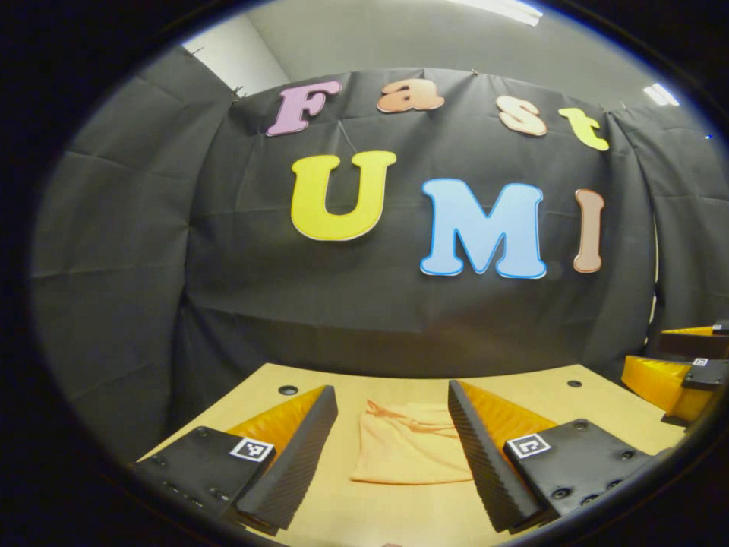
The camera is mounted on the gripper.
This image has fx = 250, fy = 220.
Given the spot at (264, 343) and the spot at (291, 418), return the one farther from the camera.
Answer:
For the spot at (264, 343) versus the spot at (291, 418), the deeper object is the spot at (264, 343).
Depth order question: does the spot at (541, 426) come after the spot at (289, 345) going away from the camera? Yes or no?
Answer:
No
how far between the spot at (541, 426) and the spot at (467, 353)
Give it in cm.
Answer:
The estimated distance from the spot at (467, 353) to the spot at (541, 426) is 68.4 cm.
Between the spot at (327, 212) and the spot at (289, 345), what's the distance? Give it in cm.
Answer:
The spot at (327, 212) and the spot at (289, 345) sit about 51.9 cm from each other.
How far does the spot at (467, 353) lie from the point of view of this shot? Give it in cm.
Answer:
The scene depth at the spot at (467, 353) is 66.9 cm.
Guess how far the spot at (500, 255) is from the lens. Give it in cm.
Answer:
From the viewpoint of this photo, the spot at (500, 255) is 65.0 cm away.
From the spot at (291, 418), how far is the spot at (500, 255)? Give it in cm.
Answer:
A straight line from the spot at (291, 418) to the spot at (500, 255) would be 72.6 cm long.
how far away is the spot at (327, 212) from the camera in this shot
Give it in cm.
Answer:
The camera's distance to the spot at (327, 212) comes out to 78.6 cm.
